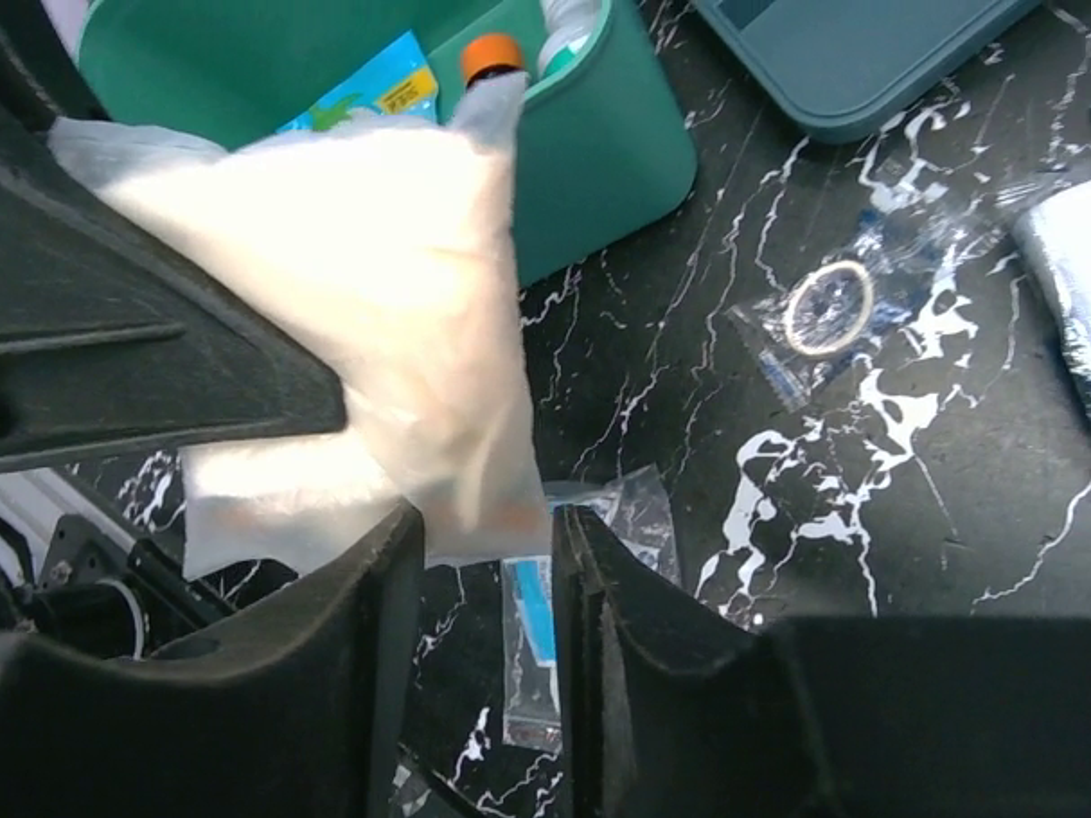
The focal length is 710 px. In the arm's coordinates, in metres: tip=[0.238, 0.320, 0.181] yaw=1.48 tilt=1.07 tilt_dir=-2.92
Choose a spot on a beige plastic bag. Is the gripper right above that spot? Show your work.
Beige plastic bag: at (358, 232)
Where the gripper would land: (487, 517)
Gap right in the picture ≈ -0.001 m
Gap up in the picture ≈ 0.049 m
Picture right, in the arm's axes = (cos(yaw), sin(yaw)) = (cos(1.48), sin(1.48)) = (0.091, 0.996)
Picture up, in the arm's axes = (-sin(yaw), cos(yaw)) = (-0.996, 0.091)
Move = gap right * picture right + gap up * picture up = -0.001 * (0.091, 0.996) + 0.049 * (-0.996, 0.091) = (-0.049, 0.003) m
Target = tip + move = (0.238, 0.320) + (-0.049, 0.003) = (0.189, 0.323) m
Length of the move = sqrt((-0.049)^2 + 0.003^2) = 0.049 m
Lined up (within 0.02 m)? 0.049 >= 0.02, so no
